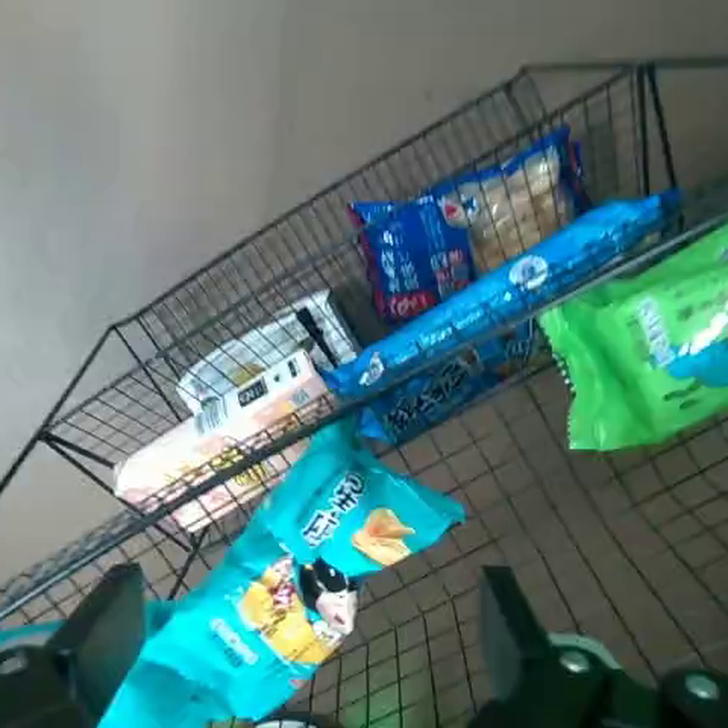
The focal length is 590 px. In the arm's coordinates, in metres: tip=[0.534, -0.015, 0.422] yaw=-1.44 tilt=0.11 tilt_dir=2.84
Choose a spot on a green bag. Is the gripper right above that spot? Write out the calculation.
Green bag: pixel (710, 334)
Going straight down, the gripper lands at: (324, 525)
Offset right in the picture ≈ 0.109 m
Offset up in the picture ≈ 0.059 m
Picture right, in the arm's axes = (cos(yaw), sin(yaw)) = (cos(-1.44), sin(-1.44)) = (0.130, -0.991)
Picture up, in the arm's axes = (-sin(yaw), cos(yaw)) = (0.991, 0.130)
Move = offset right × picture right + offset up × picture up = 0.109 × (0.130, -0.991) + 0.059 × (0.991, 0.130) = (0.073, -0.100) m
Target = tip + move = (0.534, -0.015) + (0.073, -0.100) = (0.607, -0.115) m
Distance to move = √(0.073² + (-0.100)²) = 0.124 m
Lined up (within 0.02 m)? 0.124 ≥ 0.02, so no
